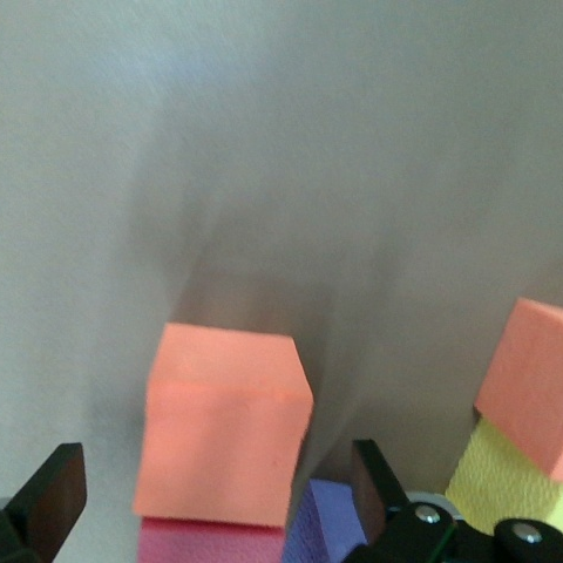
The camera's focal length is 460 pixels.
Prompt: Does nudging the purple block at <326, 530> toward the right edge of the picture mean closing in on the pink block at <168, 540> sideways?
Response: no

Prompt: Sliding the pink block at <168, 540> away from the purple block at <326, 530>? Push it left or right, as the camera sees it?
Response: left

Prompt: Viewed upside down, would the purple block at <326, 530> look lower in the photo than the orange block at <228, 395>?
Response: no

